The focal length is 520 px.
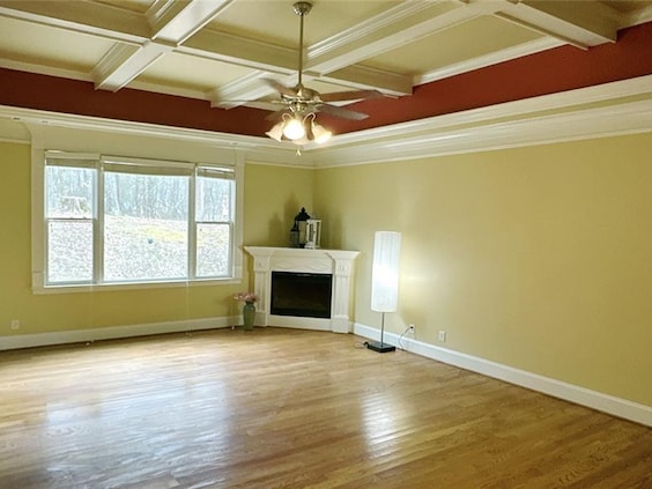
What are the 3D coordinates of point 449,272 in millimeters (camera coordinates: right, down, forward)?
(1288, 291, 5502)

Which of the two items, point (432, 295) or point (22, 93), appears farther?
point (432, 295)

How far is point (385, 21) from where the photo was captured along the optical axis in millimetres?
3548

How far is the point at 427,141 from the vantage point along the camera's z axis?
5434mm

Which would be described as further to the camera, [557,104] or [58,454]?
[557,104]

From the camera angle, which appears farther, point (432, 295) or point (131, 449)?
point (432, 295)

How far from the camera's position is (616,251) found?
413 centimetres

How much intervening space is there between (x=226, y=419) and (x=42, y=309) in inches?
120

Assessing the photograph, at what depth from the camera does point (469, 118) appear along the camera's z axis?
4559 mm

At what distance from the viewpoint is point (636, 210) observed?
3996 millimetres

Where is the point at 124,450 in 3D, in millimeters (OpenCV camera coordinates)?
(-1268, 1293, 3249)

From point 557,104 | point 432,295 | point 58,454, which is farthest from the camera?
point 432,295

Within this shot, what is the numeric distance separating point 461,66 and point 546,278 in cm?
200

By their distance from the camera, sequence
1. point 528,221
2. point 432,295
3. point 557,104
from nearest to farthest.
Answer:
point 557,104 → point 528,221 → point 432,295

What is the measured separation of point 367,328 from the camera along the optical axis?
657 centimetres

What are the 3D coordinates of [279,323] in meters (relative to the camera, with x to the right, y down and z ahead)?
(-0.63, 1.05, 6.96)

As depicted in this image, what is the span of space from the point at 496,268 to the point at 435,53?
2.07m

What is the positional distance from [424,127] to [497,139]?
68 cm

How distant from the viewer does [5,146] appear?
5.30 metres

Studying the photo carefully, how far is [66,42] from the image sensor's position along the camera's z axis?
13.7 feet

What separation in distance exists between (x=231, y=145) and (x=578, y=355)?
4.45 metres

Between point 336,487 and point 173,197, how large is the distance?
4434 millimetres

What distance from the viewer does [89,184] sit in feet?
19.1
